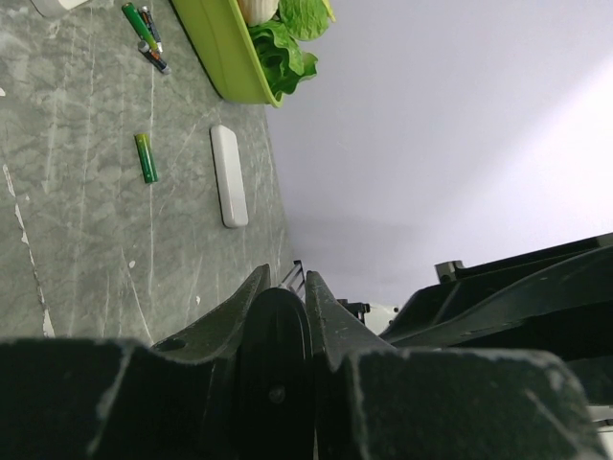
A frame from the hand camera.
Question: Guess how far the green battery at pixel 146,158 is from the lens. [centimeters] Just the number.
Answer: 33.1

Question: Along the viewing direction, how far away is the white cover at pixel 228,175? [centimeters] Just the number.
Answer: 48.4

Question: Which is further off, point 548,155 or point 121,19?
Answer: point 548,155

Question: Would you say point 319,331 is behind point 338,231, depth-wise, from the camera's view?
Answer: No

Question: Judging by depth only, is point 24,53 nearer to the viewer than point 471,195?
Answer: Yes

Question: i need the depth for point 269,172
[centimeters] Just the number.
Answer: 74.1

